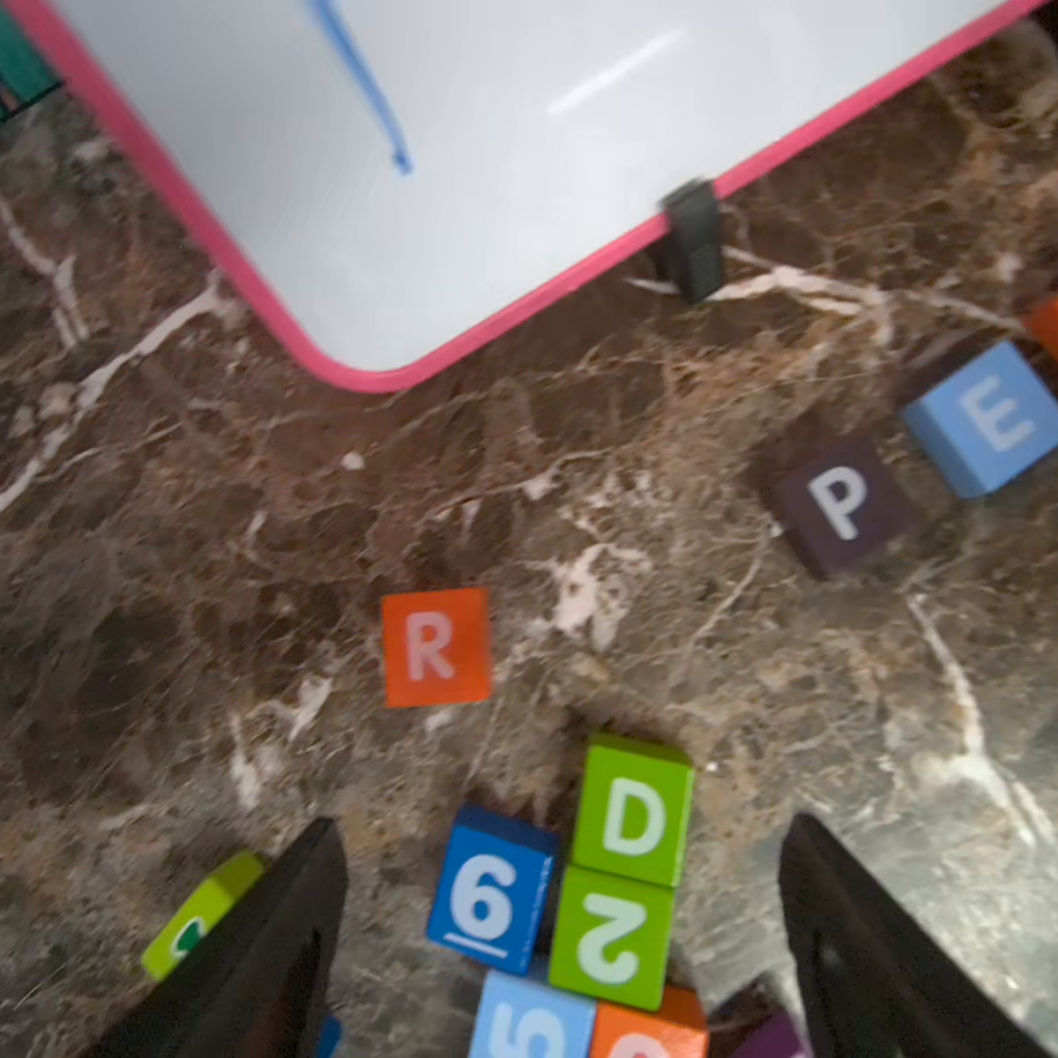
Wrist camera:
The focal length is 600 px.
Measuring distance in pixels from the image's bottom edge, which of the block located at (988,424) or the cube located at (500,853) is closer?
the cube
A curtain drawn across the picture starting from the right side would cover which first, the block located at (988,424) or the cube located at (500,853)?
the block
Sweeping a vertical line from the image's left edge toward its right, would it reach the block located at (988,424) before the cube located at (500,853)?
no
